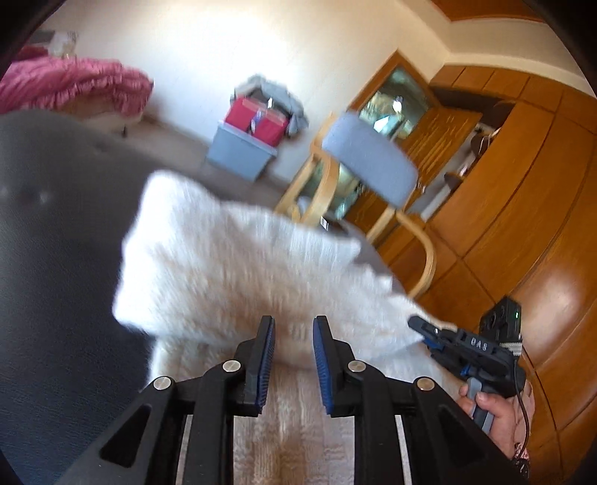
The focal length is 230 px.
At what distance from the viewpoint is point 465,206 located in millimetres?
1097

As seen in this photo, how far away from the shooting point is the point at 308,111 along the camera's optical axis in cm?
196.6

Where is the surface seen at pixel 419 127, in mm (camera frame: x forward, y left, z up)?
(2096, -1511, 1599)

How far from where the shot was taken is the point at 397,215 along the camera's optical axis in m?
0.95

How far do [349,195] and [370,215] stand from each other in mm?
1154

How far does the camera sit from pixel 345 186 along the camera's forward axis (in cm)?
349.7

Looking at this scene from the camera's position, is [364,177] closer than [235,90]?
Yes

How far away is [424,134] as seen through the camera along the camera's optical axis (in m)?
1.98

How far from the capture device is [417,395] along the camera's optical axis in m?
0.06

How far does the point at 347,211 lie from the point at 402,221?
2.07m

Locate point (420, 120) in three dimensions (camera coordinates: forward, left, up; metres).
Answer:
(2.108, -1.562, 1.730)

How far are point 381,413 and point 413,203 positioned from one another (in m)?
2.25

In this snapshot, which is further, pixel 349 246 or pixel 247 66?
pixel 247 66

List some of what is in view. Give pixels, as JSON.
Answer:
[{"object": "dark couch", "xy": [56, 261]}]

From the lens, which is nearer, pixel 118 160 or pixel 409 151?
pixel 118 160

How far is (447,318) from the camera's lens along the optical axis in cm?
99.2

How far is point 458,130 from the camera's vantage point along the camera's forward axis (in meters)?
1.52
